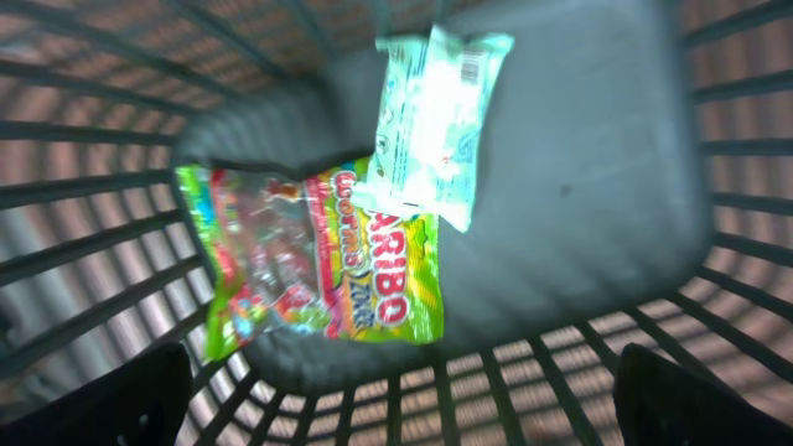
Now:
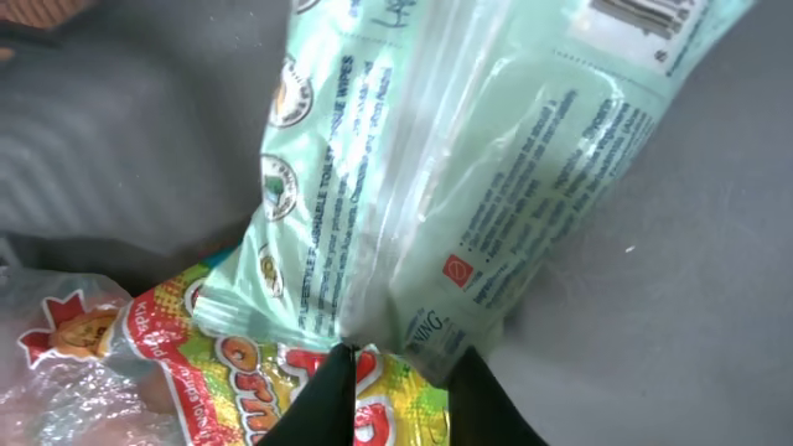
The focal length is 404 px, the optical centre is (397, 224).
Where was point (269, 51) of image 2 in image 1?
[365, 88]
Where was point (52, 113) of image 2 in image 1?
[259, 105]
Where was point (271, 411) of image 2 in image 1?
[355, 234]
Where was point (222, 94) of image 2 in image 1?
[342, 103]
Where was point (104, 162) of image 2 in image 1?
[280, 128]
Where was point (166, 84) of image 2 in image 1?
[318, 97]
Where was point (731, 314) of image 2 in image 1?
[528, 193]
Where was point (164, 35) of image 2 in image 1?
[321, 78]
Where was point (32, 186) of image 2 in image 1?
[237, 137]
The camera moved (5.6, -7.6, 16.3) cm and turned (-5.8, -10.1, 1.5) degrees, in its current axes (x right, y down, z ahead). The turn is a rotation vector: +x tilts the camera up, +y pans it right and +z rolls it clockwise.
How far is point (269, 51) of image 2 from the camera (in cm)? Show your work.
In image 1: (365, 88)
Lens distortion: small
Corrected for the turn = (365, 88) rotated by (5.8, 10.1, -1.5) degrees = (432, 40)
Shift in x = 432 - 269 = 163 px
Pixels from centre = 432 - 397 = 35 px
Depth = (focal length · move right - pixels from centre · move ahead) / shift = (404 · 5.6 - 35 · 16.3) / 163 = (2262.4 - 570.5) / 163 = 1691.9 / 163 = 10.4 cm
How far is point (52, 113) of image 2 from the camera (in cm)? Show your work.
In image 1: (259, 105)
Lens distortion: small
Corrected for the turn = (259, 105) rotated by (5.8, 10.1, -1.5) degrees = (328, 68)
Shift in x = 328 - 52 = 276 px
Pixels from centre = 328 - 397 = -69 px
Depth = (focal length · move right - pixels from centre · move ahead) / shift = (404 · 5.6 - (-69) · 16.3) / 276 = (2262.4 - (-1124.7)) / 276 = 3387.1 / 276 = 12.3 cm
